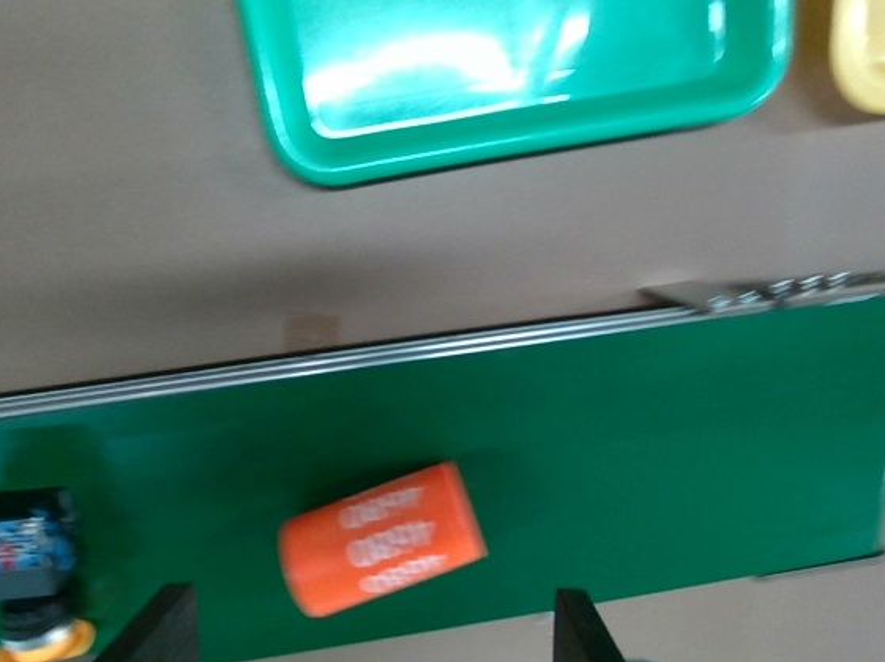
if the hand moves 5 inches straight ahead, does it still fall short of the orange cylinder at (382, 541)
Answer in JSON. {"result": false}
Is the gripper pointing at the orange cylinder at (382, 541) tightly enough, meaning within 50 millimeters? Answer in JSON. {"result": true}
